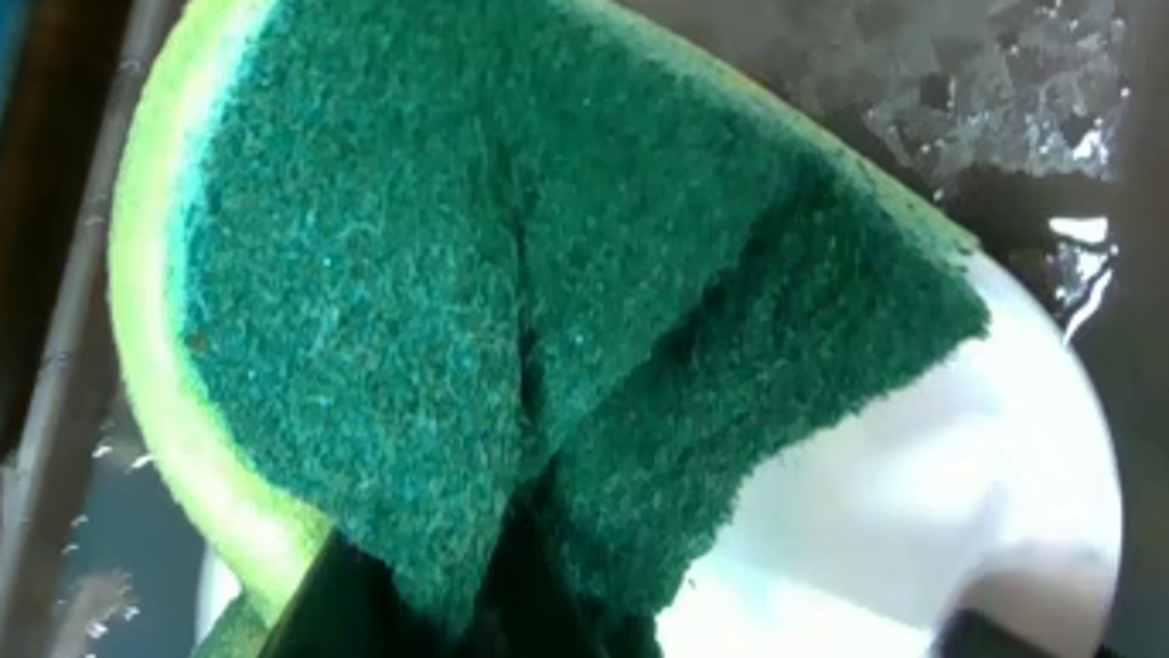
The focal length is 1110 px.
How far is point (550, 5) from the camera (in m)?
0.091
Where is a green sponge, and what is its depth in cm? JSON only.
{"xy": [512, 264], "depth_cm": 8.5}
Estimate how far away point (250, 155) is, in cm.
8.4
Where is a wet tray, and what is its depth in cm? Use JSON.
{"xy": [1102, 28], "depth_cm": 21.7}
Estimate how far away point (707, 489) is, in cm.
8.8
